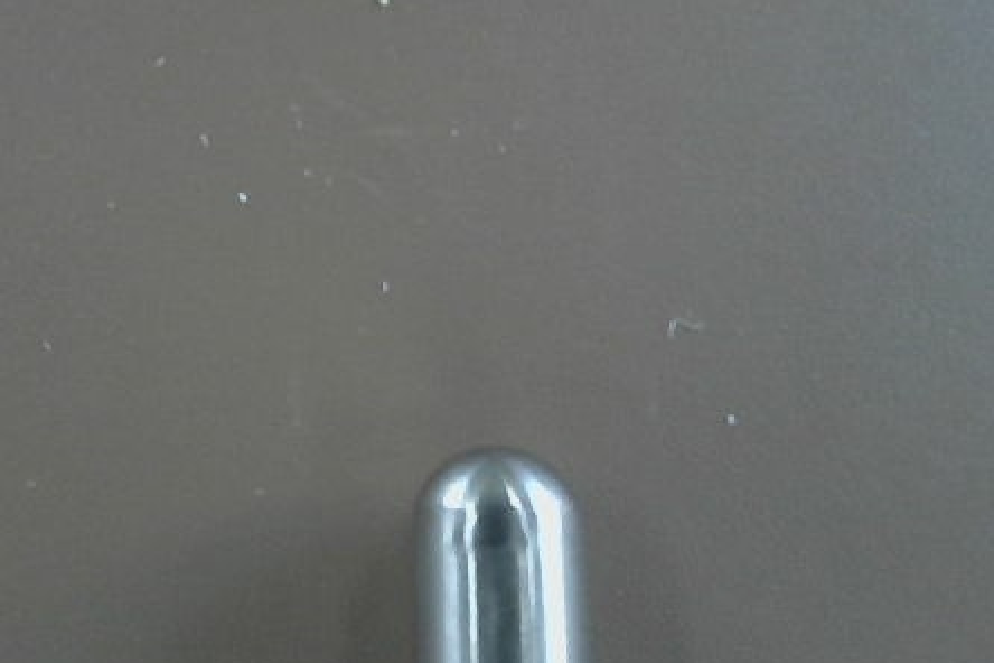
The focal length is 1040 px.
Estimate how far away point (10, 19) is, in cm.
17.7
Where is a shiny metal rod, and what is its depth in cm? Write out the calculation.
Location: (502, 610)
Endpoints: (420, 618), (581, 616)
Apparent size = √((581 - 420)² + (618 - 616)²) = 161 px
Actual size ≈ 2.5 cm
Depth = focal length × actual size / apparent size = 1040 × 2.5 / 161 = 16.1 cm
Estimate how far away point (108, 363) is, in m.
0.168
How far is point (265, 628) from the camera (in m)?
0.162
